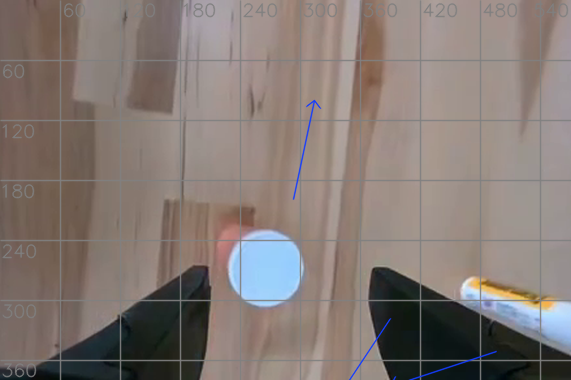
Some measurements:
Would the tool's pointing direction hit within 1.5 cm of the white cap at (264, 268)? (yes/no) No
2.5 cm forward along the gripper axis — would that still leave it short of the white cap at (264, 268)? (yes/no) Yes
